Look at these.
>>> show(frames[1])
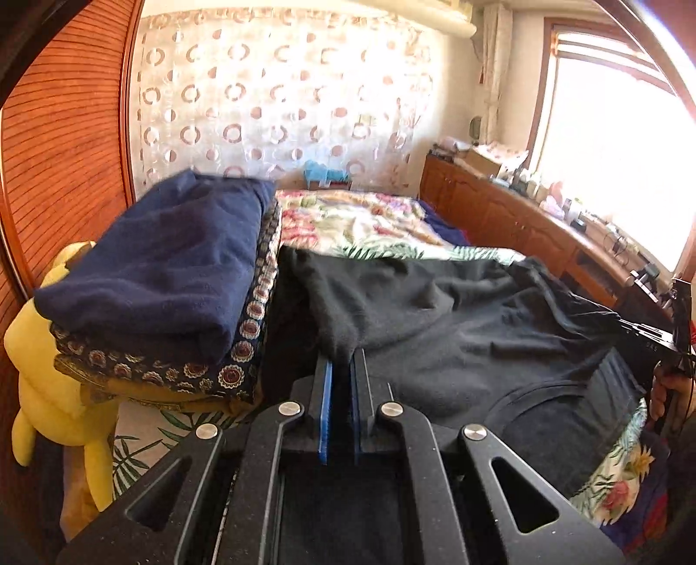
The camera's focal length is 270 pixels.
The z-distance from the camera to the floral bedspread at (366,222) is 1.043 m.
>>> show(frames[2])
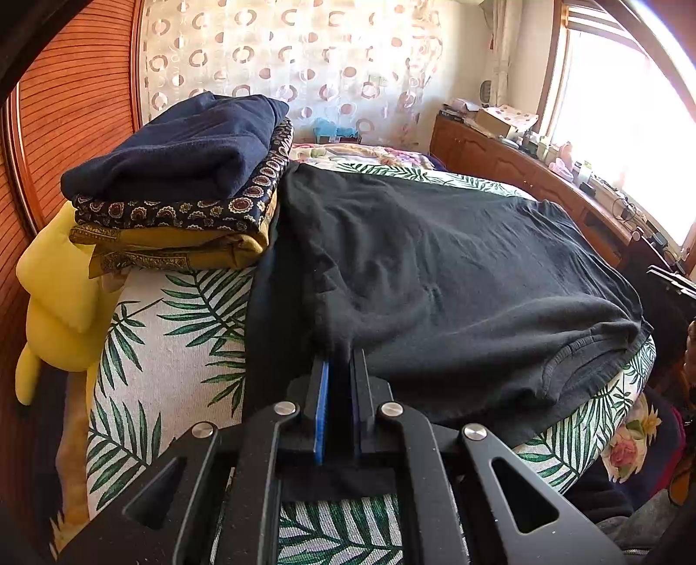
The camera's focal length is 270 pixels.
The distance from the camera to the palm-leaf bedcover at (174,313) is 0.154 m.
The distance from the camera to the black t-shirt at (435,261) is 0.200 m.
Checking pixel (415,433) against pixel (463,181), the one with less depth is pixel (415,433).
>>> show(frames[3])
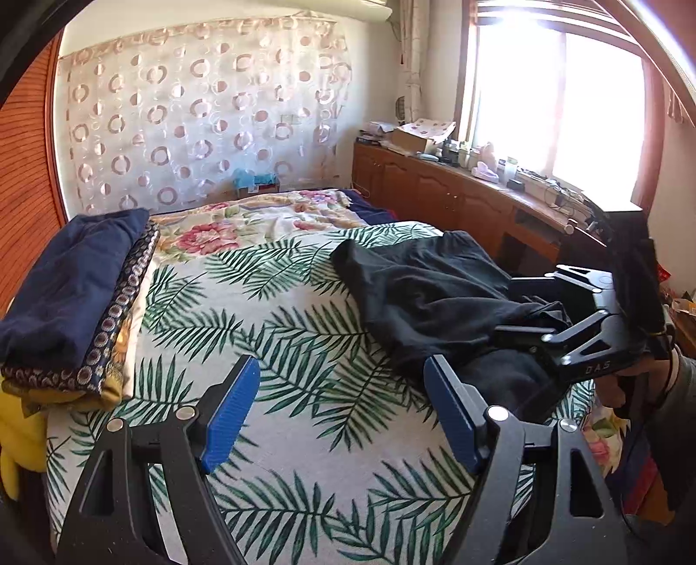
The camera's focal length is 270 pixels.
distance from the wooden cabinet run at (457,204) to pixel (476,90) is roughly 0.971 m
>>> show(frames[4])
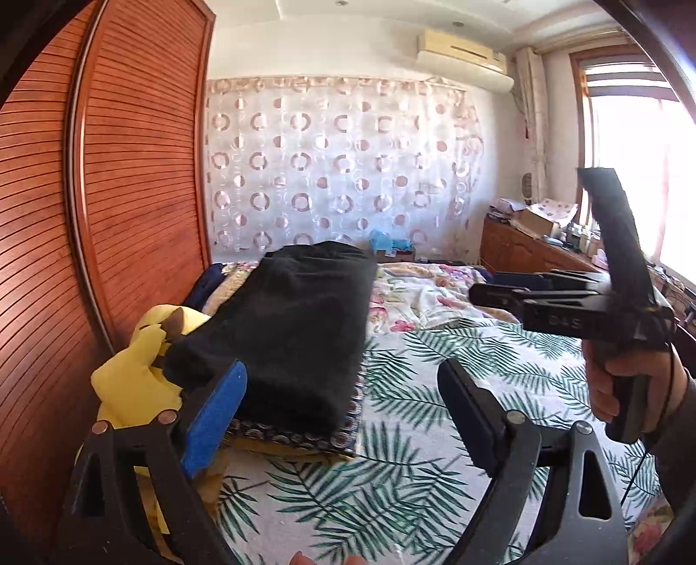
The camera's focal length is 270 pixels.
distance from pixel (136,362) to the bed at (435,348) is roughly 0.465 m
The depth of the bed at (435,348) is 0.390 m.
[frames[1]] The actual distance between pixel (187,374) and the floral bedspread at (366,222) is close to 0.989 m.
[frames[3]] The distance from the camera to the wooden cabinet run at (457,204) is 1.337 m.
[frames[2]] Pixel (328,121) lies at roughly 1.601 m from the camera.
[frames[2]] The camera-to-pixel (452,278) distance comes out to 0.192 m.
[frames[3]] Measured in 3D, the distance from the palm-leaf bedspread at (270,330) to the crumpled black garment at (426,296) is 0.169 m.
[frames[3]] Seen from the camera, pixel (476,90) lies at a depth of 1.297 m.
